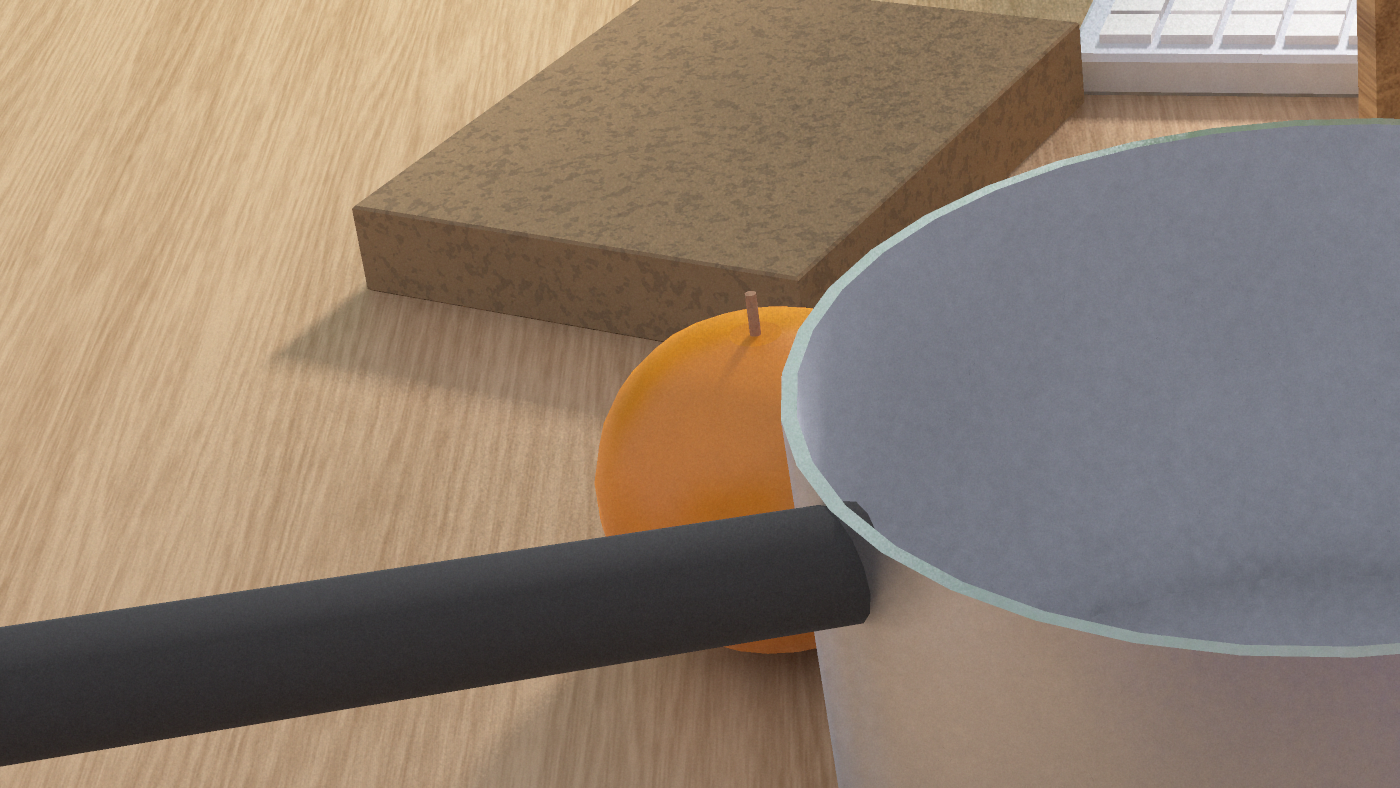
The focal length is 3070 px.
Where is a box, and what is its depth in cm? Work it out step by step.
Pixel: (717, 159)
Opposite edges: (404, 171), (1012, 171)
Size in pixels = 1012 - 404 = 608 px
Physical size ≈ 17.9 cm
Depth = focal length · physical size / size in pixels = 3070 · 17.9 / 608 = 90.4 cm
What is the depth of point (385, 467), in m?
0.802
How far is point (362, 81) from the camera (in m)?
1.034
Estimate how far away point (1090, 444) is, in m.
0.675
